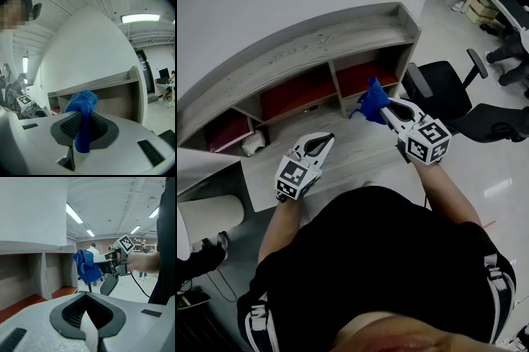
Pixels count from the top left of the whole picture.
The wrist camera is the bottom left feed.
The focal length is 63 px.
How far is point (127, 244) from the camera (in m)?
0.21
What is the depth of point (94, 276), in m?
0.23
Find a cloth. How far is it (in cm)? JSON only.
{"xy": [86, 264], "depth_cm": 19.8}
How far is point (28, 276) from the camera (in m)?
0.25
